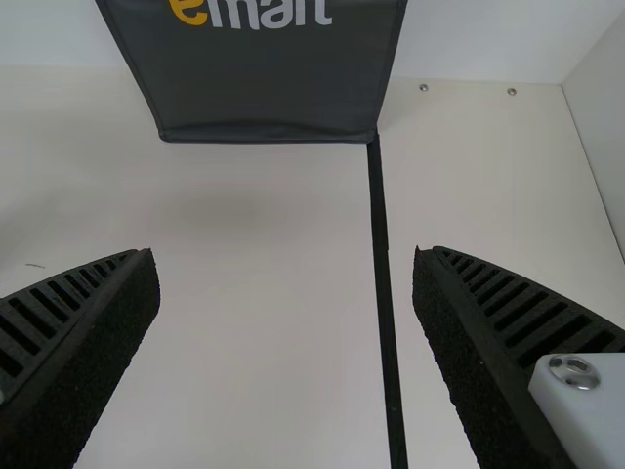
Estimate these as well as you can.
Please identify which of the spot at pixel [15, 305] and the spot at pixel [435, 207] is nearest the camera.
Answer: The spot at pixel [15, 305].
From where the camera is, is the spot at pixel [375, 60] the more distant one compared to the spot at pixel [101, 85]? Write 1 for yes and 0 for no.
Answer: 0
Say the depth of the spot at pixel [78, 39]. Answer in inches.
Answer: 21.2 inches.
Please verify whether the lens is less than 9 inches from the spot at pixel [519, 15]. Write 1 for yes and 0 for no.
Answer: 0
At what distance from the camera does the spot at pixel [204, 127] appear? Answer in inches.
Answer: 20.0 inches.
